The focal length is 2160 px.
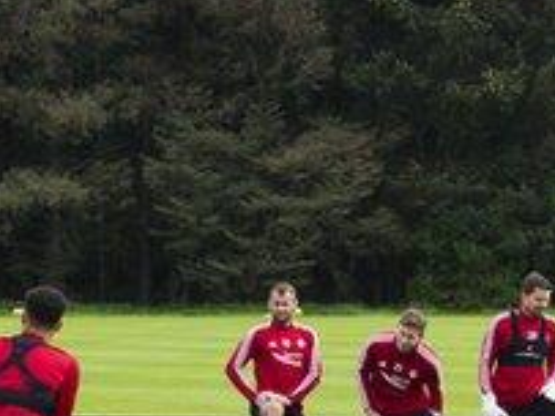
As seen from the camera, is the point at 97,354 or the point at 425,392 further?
the point at 97,354

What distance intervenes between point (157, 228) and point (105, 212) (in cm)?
182

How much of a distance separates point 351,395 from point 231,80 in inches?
1619

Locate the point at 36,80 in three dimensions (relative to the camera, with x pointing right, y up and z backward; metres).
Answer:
(-7.62, 4.05, -69.15)

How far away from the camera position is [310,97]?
2829 inches

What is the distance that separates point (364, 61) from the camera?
234 feet

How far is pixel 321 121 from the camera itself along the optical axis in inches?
2764

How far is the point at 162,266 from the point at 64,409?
197ft

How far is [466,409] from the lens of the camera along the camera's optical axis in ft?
90.7

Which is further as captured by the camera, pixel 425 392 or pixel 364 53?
pixel 364 53

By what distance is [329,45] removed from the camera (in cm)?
7137

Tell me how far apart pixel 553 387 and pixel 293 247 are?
48823mm

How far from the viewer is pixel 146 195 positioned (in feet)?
237

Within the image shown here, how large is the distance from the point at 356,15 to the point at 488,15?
15.3 feet

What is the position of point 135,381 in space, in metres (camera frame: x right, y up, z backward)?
(-2.12, -2.59, -32.59)

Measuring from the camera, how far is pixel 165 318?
58.1m

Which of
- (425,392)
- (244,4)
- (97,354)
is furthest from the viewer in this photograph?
(244,4)

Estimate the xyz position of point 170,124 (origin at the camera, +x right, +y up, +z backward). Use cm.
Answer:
(-342, 269, -6976)

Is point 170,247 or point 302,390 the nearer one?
point 302,390

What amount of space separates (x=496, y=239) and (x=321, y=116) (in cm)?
703

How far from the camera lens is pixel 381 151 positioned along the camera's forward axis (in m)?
71.1

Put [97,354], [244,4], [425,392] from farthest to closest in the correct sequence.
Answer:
[244,4], [97,354], [425,392]

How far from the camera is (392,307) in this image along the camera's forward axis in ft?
232
